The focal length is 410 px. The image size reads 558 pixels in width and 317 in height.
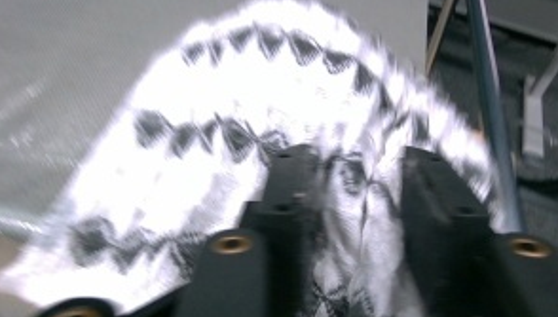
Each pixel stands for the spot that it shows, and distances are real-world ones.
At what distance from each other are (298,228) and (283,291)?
0.044ft

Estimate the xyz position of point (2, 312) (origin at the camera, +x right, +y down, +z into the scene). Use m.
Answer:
(-0.183, 0.103, 0.291)

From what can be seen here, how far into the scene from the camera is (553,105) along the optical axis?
1.490 m

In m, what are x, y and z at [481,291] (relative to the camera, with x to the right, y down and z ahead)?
(0.037, 0.025, 0.072)

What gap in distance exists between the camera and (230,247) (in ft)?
0.242

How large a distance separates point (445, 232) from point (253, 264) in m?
0.036

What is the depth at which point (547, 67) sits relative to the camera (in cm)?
141.1

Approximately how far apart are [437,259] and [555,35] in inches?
65.18

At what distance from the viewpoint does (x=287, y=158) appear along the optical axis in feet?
0.346

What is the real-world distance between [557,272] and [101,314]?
0.069m

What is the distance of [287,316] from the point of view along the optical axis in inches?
3.21

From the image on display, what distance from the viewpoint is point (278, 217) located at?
7.9 cm

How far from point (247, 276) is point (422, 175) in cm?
4.8

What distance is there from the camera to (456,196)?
8.0 centimetres

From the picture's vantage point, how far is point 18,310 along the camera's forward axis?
292mm

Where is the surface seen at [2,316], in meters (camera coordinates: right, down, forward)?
(-0.181, 0.105, 0.289)

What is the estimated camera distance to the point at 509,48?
1715 mm
